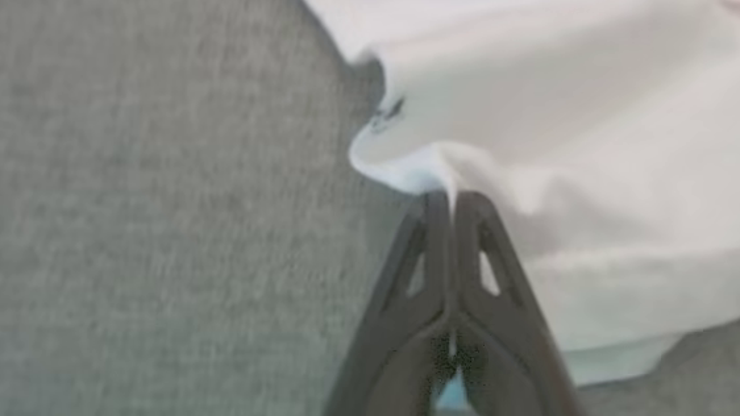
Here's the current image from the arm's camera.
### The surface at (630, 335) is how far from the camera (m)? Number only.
0.110

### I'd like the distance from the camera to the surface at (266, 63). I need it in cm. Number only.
12.8

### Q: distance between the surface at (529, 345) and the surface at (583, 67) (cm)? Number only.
6.7

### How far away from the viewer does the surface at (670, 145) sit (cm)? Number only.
11.8

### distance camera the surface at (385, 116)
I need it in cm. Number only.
11.8

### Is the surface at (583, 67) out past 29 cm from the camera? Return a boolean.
False

